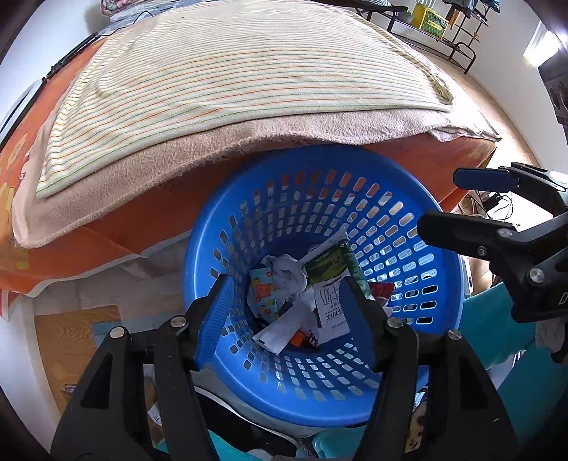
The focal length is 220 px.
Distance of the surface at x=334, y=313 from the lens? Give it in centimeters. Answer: I'd estimate 26 centimeters.
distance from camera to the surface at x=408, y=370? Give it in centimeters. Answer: 5 centimeters from the camera.
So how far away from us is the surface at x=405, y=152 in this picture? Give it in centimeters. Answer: Looks like 21 centimeters.
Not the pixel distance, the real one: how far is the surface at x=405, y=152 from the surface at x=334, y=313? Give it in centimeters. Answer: 21 centimeters or so.
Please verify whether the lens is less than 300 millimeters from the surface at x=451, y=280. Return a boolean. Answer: true
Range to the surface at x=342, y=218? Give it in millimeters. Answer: Estimated at 308 millimeters.
